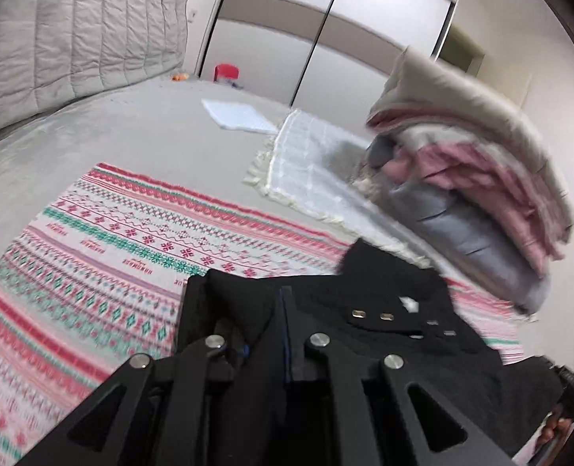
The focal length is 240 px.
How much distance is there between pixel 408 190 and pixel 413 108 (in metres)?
0.199

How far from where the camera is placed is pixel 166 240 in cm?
27.8

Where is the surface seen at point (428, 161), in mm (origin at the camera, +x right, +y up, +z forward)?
(290, 143, 421)

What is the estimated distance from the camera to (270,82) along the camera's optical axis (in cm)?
149.1

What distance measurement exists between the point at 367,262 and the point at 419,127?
1.087 ft

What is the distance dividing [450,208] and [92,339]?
0.672 metres

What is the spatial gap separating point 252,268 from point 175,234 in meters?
0.109

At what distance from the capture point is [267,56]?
136.7cm

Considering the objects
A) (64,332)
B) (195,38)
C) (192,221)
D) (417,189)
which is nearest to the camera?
(64,332)

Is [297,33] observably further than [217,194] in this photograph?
Yes

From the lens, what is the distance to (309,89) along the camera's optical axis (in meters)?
1.523

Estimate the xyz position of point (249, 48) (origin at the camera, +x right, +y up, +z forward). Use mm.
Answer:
(-224, 1277, 1322)

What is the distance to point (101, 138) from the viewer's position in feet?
1.241

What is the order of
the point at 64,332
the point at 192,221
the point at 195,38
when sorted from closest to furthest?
the point at 64,332 < the point at 192,221 < the point at 195,38

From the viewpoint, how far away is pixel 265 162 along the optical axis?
1.702 ft

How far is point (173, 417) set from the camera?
0.145 feet

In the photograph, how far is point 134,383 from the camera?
0.169 ft

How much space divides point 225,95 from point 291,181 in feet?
2.065

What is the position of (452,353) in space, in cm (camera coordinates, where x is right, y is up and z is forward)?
(26.1, -18.3, 27.9)

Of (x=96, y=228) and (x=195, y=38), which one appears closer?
(x=96, y=228)

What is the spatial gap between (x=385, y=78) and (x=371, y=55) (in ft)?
0.667

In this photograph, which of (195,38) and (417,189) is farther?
(195,38)

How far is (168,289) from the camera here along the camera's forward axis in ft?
0.769
